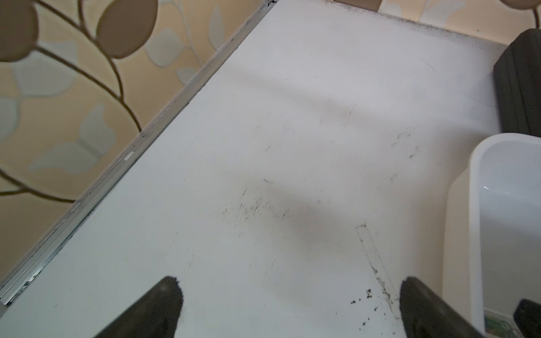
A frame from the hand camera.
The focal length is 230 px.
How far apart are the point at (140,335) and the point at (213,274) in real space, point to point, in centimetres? roughly 16.9cm
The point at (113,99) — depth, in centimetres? 33.0cm, roughly.
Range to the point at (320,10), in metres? Around 0.427m.
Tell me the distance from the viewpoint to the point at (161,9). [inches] About 13.2in from the camera.
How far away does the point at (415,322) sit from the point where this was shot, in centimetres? Somewhere near 8.1cm.
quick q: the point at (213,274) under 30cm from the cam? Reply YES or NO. YES
